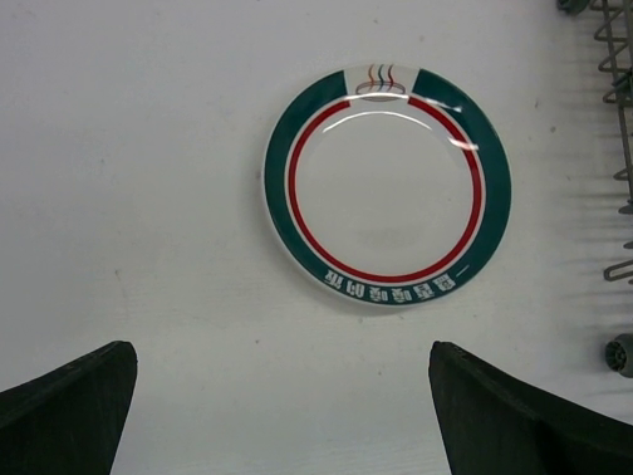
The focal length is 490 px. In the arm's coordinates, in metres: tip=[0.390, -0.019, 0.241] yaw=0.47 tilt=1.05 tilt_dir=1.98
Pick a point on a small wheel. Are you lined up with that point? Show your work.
Small wheel: pixel (627, 354)
Spot straight below the gripper: (263, 369)
Error right in the image ≈ 0.282 m
Error up in the image ≈ 0.008 m
Image right, in the arm's axes = (cos(yaw), sin(yaw)) = (cos(0.47), sin(0.47)) = (0.892, 0.453)
Image up, in the arm's axes = (-sin(yaw), cos(yaw)) = (-0.453, 0.892)
Move = error right × image right + error up × image up = 0.282 × (0.892, 0.453) + 0.008 × (-0.453, 0.892) = (0.248, 0.135) m
Target = tip + move = (0.390, -0.019) + (0.248, 0.135) = (0.638, 0.116) m
Distance to move = √(0.248² + 0.135²) = 0.282 m
Lined up (within 0.02 m)? 0.282 ≥ 0.02, so no
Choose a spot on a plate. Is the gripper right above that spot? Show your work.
Plate: pixel (387, 179)
Spot straight below the gripper: (263, 369)
Error right in the image ≈ 0.100 m
Error up in the image ≈ 0.153 m
Image right, in the arm's axes = (cos(yaw), sin(yaw)) = (cos(0.47), sin(0.47)) = (0.892, 0.453)
Image up, in the arm's axes = (-sin(yaw), cos(yaw)) = (-0.453, 0.892)
Move = error right × image right + error up × image up = 0.100 × (0.892, 0.453) + 0.153 × (-0.453, 0.892) = (0.020, 0.182) m
Target = tip + move = (0.390, -0.019) + (0.020, 0.182) = (0.410, 0.163) m
Distance to move = √(0.020² + 0.182²) = 0.183 m
Lined up (within 0.02 m)? 0.183 ≥ 0.02, so no
